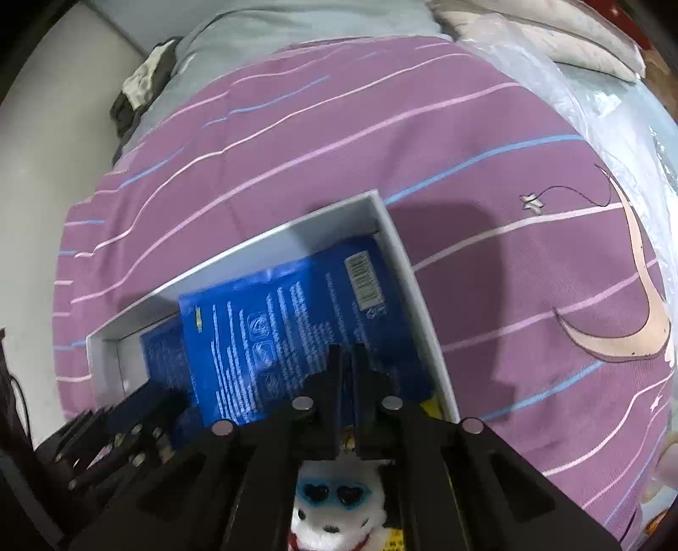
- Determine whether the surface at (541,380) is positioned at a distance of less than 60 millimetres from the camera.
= no
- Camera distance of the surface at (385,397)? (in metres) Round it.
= 0.08
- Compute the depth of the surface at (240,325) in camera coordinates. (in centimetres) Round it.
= 13
